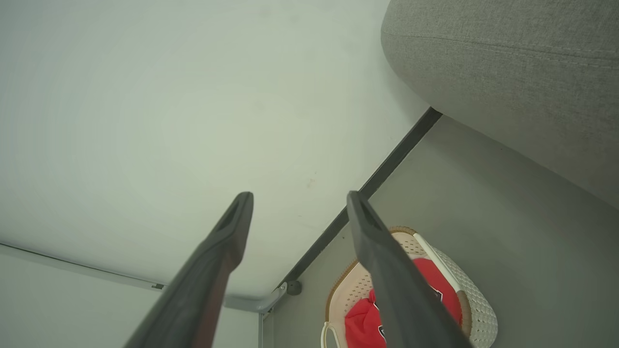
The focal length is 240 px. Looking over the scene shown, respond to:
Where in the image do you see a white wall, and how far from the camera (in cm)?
(169, 120), 54.3 cm

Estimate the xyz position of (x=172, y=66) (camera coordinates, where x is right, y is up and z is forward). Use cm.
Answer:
(-28.8, 26.7, 48.0)

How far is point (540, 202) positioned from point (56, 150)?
40.52 inches

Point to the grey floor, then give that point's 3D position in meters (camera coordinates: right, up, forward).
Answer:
(532, 232), at (0.372, -0.065, 0.380)

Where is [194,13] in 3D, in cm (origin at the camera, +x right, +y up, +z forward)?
(-22.1, 34.5, 43.2)

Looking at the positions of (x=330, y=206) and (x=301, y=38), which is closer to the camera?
(x=301, y=38)

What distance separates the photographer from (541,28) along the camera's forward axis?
0.167m

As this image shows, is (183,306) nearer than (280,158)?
Yes

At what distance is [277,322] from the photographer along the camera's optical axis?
0.977 m

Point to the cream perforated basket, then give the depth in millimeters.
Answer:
[481, 317], 333 millimeters

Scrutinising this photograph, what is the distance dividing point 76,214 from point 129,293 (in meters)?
0.314

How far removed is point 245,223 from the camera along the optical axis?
0.319 feet

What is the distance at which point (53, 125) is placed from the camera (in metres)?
0.506

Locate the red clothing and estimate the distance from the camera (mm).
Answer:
(358, 324), 505 mm

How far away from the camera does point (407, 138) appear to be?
652 mm

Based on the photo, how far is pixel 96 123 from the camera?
0.520 meters

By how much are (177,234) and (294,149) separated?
0.477m

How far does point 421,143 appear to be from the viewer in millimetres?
652

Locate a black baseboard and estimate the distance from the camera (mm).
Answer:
(387, 168), 701 mm

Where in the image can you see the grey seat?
(508, 63)

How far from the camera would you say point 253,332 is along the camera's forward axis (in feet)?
2.969

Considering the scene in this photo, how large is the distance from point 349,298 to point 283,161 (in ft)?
1.275

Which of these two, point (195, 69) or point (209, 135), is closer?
point (195, 69)
